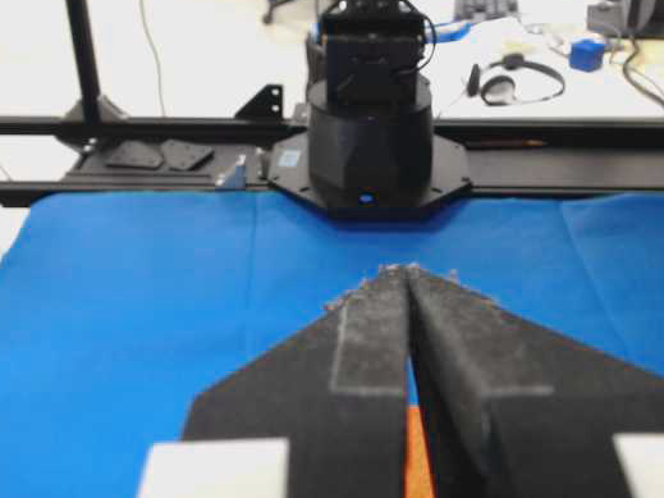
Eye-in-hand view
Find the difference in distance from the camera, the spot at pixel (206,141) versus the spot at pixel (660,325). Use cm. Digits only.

27.7

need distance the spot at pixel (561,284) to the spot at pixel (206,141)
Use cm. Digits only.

40.6

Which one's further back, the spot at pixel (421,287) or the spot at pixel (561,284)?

spot at pixel (561,284)

